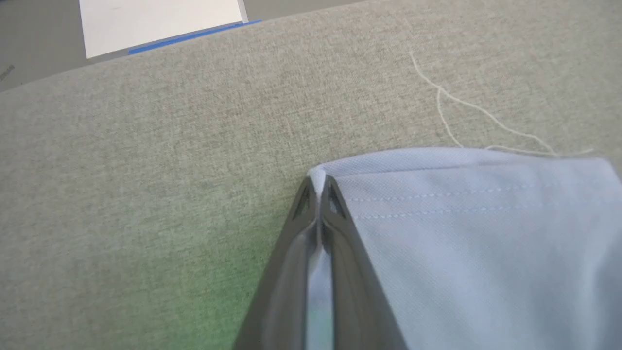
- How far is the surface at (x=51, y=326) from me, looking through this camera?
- approx. 9.1 centimetres
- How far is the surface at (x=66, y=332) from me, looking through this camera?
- approx. 8.7 centimetres
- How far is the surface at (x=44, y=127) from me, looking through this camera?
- approx. 10.6 centimetres
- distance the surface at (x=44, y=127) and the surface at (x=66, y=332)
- approx. 9.1 centimetres
